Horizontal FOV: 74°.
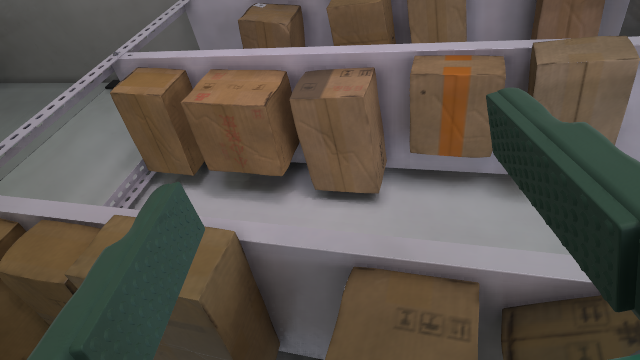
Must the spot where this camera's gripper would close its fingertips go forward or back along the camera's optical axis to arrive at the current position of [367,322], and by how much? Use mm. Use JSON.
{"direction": "forward", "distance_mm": 299}

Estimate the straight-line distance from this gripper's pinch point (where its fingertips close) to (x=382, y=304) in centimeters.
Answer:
34.6

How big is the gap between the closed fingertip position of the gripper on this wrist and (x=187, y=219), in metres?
0.053

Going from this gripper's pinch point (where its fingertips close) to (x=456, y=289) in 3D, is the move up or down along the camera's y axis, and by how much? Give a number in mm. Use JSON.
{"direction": "down", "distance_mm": 121}

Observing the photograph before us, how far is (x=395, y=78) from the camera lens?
34.24 inches

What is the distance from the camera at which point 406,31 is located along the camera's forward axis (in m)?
1.175

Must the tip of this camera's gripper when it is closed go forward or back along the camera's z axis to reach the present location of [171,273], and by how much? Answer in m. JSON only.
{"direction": "back", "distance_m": 0.018}

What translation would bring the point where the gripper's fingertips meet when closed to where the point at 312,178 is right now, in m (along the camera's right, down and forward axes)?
(-0.022, 0.001, 0.828)

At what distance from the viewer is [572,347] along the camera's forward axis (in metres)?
0.405

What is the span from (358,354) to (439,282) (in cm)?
12.0

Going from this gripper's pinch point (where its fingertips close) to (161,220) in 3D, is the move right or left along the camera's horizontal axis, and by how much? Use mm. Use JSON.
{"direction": "left", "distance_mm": 53}

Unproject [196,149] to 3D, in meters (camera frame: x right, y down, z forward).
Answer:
(-0.311, -0.077, 1.077)

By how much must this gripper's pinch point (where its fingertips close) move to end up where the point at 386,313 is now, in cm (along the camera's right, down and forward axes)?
(6.6, 14.5, 30.3)

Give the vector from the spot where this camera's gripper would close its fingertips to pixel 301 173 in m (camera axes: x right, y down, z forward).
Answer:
(-0.053, -0.013, 0.966)

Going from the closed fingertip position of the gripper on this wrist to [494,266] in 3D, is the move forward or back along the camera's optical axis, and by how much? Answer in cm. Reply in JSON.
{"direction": "forward", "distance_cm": 29.9}

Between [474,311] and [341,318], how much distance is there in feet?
0.449

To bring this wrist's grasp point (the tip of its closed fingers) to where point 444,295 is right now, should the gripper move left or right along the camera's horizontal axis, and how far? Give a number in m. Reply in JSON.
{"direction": "right", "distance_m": 0.128}

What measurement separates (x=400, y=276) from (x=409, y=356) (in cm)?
9.2

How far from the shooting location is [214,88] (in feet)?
2.974

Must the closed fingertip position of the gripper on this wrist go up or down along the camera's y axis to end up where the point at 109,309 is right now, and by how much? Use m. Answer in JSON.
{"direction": "down", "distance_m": 0.034}
